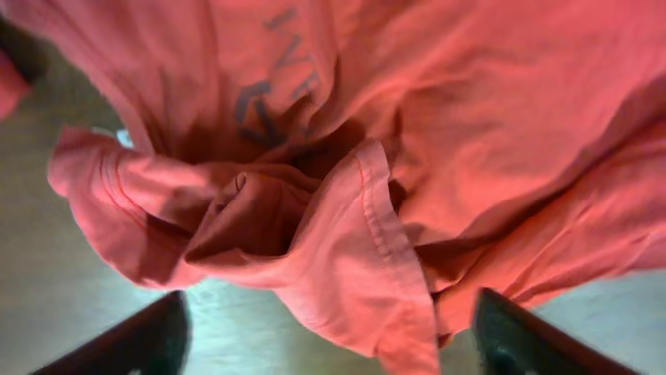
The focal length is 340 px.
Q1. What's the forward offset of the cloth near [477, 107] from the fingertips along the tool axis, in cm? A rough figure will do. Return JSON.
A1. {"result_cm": 11}

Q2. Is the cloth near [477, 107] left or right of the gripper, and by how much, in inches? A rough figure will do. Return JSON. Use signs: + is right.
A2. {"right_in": 3}

